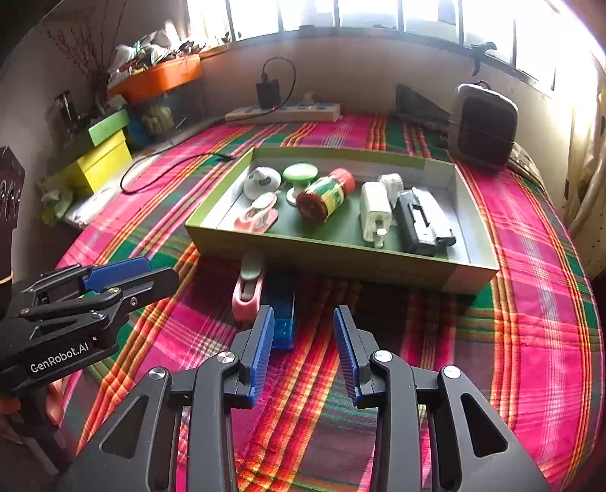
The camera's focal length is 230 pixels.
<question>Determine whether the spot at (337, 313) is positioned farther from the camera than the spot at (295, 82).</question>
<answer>no</answer>
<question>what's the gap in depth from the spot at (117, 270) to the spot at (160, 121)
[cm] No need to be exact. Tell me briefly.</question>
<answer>31 cm, approximately.</answer>
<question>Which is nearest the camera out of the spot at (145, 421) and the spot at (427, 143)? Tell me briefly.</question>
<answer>The spot at (145, 421) is nearer the lens.</answer>
